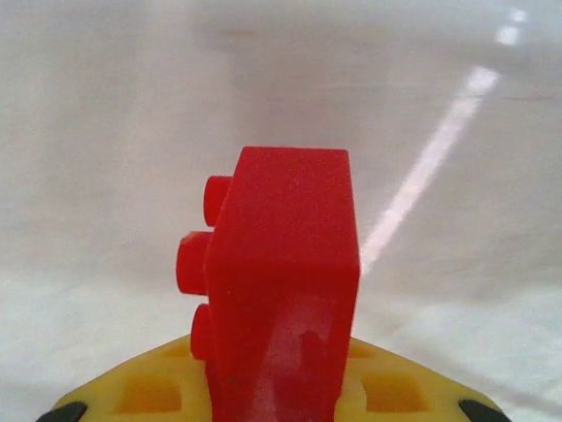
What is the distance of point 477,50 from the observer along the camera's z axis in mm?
111

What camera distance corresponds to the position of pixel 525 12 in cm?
10.5

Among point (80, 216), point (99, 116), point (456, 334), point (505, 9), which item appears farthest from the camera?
point (456, 334)

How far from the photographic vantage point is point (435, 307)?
0.537 ft

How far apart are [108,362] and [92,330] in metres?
0.023

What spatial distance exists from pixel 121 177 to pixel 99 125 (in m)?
0.020

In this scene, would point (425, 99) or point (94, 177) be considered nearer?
point (425, 99)

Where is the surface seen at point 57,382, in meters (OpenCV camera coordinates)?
(-0.119, 0.091, 0.211)

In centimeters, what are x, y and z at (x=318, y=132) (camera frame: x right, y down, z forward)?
(1.1, -2.4, 12.6)

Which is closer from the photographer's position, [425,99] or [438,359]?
[425,99]

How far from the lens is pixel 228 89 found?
0.395ft

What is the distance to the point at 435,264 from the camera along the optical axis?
0.498 feet

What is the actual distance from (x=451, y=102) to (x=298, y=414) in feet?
0.312

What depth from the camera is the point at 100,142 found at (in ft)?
0.434

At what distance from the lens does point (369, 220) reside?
0.468 feet

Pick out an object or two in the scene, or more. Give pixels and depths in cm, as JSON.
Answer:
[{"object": "red brick", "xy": [284, 264], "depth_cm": 5.3}]

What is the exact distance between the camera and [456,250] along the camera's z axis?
148mm

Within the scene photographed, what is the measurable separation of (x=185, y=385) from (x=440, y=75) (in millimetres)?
102
